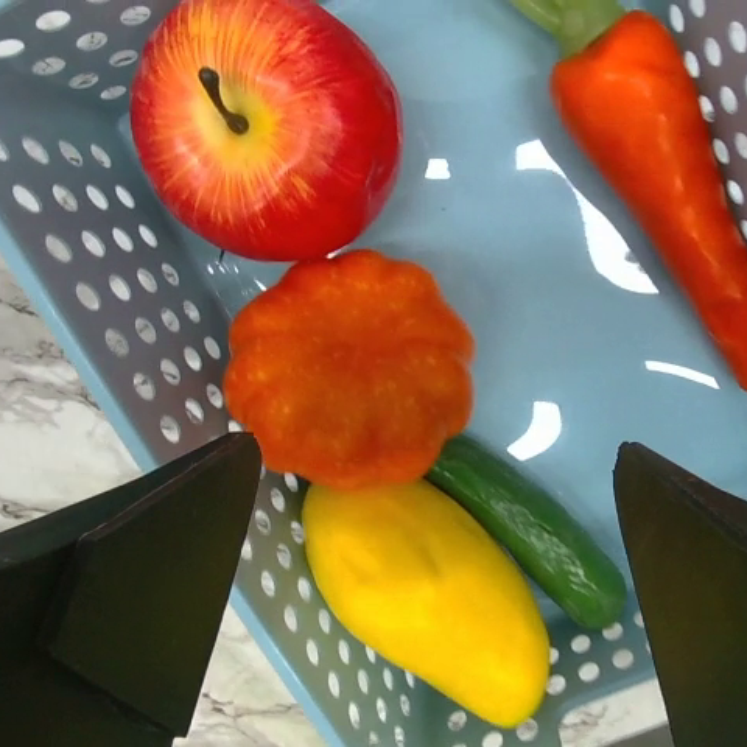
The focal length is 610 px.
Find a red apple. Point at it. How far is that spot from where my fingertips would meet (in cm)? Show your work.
Where the fingertips would meet: pixel (430, 457), depth ≈ 14.9 cm
Red apple: pixel (268, 112), depth ≈ 15.9 cm
Forward = object depth - fingertip depth = 15.9 - 14.9 = 1.0 cm
Right of the fingertips ≈ -4.3 cm
Down from the fingertips ≈ -8.9 cm
Total distance = √(forward² + right² + down²) = √(1.0² + (-4.3)² + (-8.9)²) = 9.9 cm
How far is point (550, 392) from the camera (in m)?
0.254
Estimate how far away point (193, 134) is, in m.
0.161
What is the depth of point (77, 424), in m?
0.260
